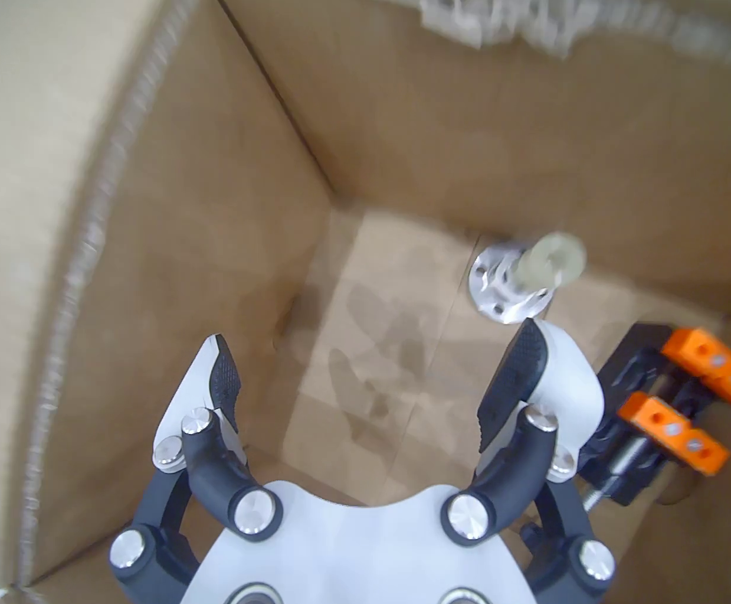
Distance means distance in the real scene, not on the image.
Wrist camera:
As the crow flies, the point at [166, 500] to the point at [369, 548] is 0.052 m.
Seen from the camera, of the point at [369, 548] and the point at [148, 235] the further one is the point at [148, 235].
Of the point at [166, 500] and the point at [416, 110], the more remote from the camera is the point at [416, 110].
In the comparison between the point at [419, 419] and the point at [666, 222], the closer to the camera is the point at [666, 222].
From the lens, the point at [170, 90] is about 0.087 m away.
